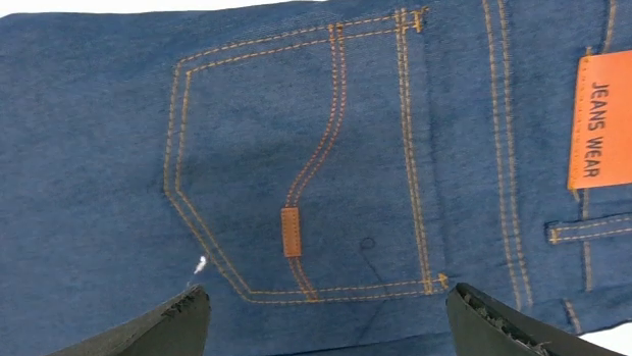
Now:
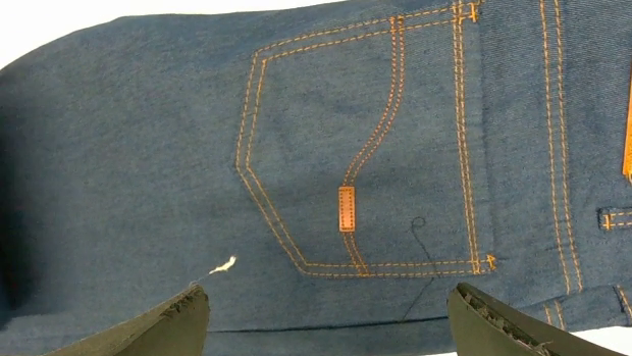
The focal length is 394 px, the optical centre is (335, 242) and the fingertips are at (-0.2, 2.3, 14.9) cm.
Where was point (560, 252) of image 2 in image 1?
[510, 268]
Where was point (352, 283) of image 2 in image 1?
[301, 309]
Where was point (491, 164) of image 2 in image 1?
[440, 181]
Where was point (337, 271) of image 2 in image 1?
[285, 298]
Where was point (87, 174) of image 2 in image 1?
out of view
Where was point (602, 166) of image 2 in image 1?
[549, 181]
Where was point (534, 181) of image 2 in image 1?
[483, 196]
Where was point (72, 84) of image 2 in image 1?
out of view
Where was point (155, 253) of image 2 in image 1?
[77, 286]
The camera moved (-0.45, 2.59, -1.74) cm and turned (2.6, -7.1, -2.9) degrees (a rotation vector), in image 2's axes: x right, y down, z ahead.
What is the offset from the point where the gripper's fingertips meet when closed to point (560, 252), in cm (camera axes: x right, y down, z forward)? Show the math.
Same point in image 1: (510, 268)
Lens distortion: small
With the camera's turn undone = (510, 268) rotated by (-2.6, 7.1, 2.9) degrees = (571, 299)
Disparity in y = 299 - 252 = 47 px
Pixels from centre = 299 - 242 = 57 px
Depth = (focal length * move down - pixels from centre * move ahead) / disparity = (394 * 2.59 - 57 * (-1.74)) / 47 = (1020.46 - (-99.18)) / 47 = 1119.64 / 47 = 23.8 cm
Right of the camera = (x - centre x) * depth / focal length = (560 - 335) * 23.8 / 394 = 13.6 cm
Down from the camera = (y - centre y) * depth / focal length = (252 - 242) * 23.8 / 394 = 0.6 cm
From the fingertips = (right, down, depth) - fingertips = (13.6, 0.6, 23.8) - (-0.2, 2.3, 14.9) = (13.8, -1.7, 8.9) cm
Would closing now pinch that exact spot? no
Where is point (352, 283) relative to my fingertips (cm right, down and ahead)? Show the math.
Same point in image 1: (301, 309)
Lens distortion: small
With the camera's turn undone = (301, 309) rotated by (-2.6, 7.1, 2.9) degrees = (346, 327)
Disparity in y = 327 - 283 = 44 px
Pixels from centre = 327 - 242 = 85 px
Depth = (focal length * move down - pixels from centre * move ahead) / disparity = (394 * 2.59 - 85 * (-1.74)) / 44 = (1020.46 - (-147.9)) / 44 = 1168.36 / 44 = 26.6 cm
Right of the camera = (x - centre x) * depth / focal length = (352 - 335) * 26.6 / 394 = 1.1 cm
Down from the camera = (y - centre y) * depth / focal length = (283 - 242) * 26.6 / 394 = 2.8 cm
From the fingertips = (right, down, depth) - fingertips = (1.1, 2.8, 26.6) - (-0.2, 2.3, 14.9) = (1.3, 0.5, 11.7) cm
Would closing now pinch that exact spot? no
